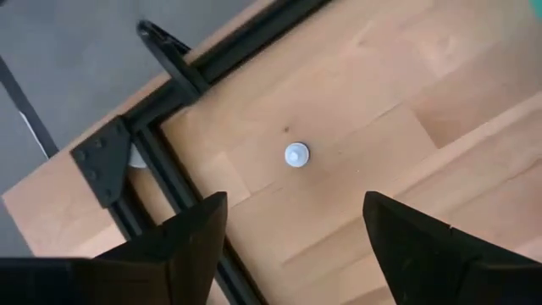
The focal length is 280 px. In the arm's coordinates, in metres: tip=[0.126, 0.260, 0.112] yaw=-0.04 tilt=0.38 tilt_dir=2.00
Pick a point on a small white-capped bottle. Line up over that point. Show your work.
Small white-capped bottle: at (295, 155)
Where the gripper would land: (312, 175)
Gap right in the image ≈ -0.013 m
Gap up in the image ≈ 0.018 m
Image right, in the arm's axes = (cos(yaw), sin(yaw)) = (cos(-0.04), sin(-0.04)) = (0.999, -0.040)
Image up, in the arm's axes = (-sin(yaw), cos(yaw)) = (0.040, 0.999)
Move = gap right · image right + gap up · image up = -0.013 · (0.999, -0.040) + 0.018 · (0.040, 0.999) = (-0.012, 0.019) m
New position = tip + move = (0.126, 0.260) + (-0.012, 0.019) = (0.114, 0.279) m
Distance to move = √((-0.012)² + 0.019²) = 0.022 m
Lined up before moving (within 0.02 m)? 0.022 ≥ 0.02, so no
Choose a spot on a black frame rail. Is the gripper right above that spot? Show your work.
Black frame rail: at (169, 178)
Where the gripper would land: (312, 175)
Gap right in the image ≈ -0.121 m
Gap up in the image ≈ -0.003 m
Image right, in the arm's axes = (cos(yaw), sin(yaw)) = (cos(-0.04), sin(-0.04)) = (0.999, -0.040)
Image up, in the arm's axes = (-sin(yaw), cos(yaw)) = (0.040, 0.999)
Move = gap right · image right + gap up · image up = -0.121 · (0.999, -0.040) + (-0.003) · (0.040, 0.999) = (-0.121, 0.002) m
New position = tip + move = (0.126, 0.260) + (-0.121, 0.002) = (0.005, 0.262) m
Distance to move = √((-0.121)² + 0.002²) = 0.121 m
Lined up (within 0.02 m)? 0.121 ≥ 0.02, so no
